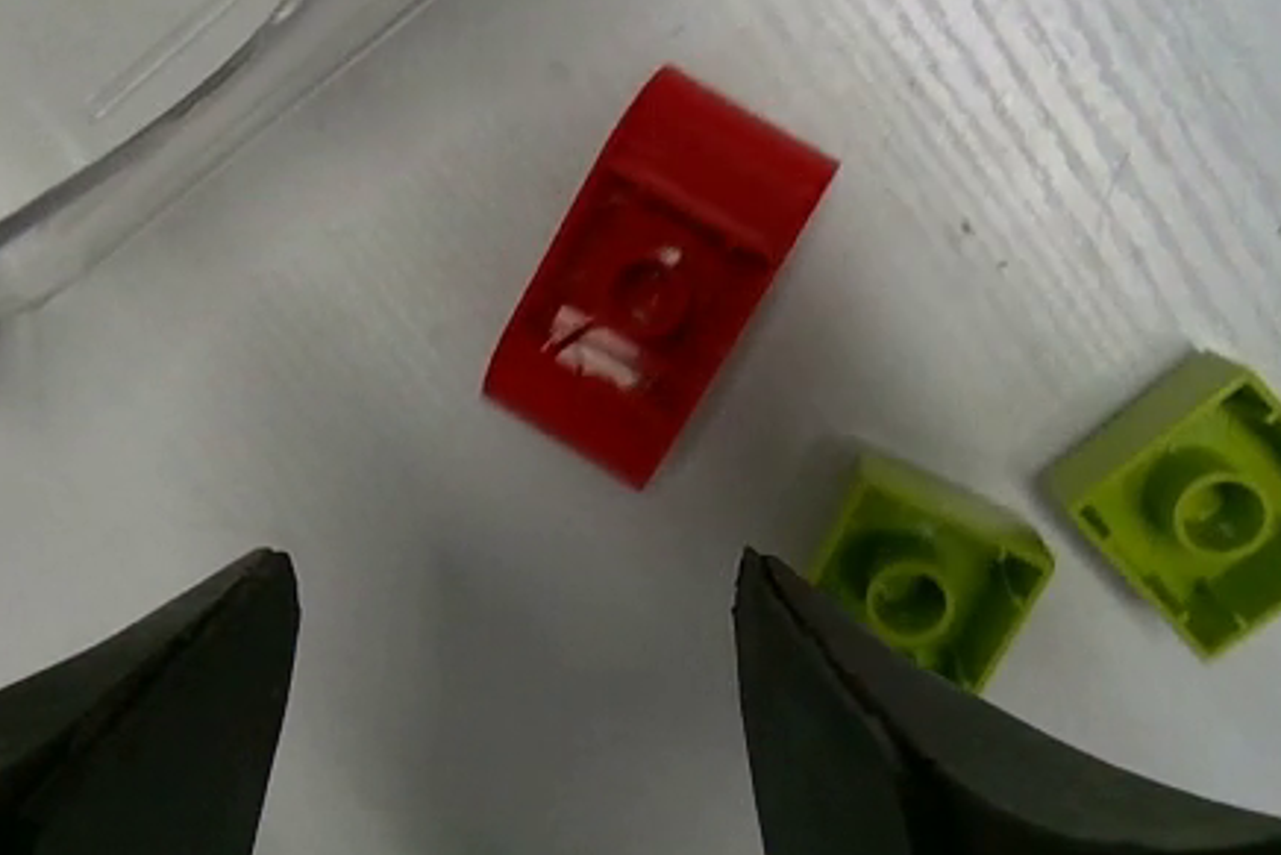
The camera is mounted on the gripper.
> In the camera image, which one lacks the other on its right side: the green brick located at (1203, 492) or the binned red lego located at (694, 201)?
the green brick
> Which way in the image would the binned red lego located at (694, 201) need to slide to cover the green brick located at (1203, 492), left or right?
right
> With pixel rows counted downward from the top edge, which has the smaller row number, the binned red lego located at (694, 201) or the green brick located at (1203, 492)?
the binned red lego
